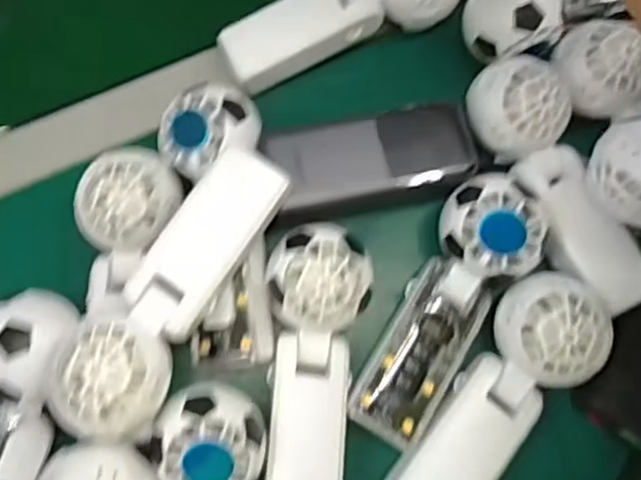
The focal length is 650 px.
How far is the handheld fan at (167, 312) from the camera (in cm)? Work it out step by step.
Edges: (248, 151), (77, 438)
True span ≈ 18.1 cm
Apparent span = √((248 - 77)² + (438 - 151)²) = 334 px
Distance from the camera = focal length · true span / apparent span = 650 · 18.1 / 334 = 35.2 cm
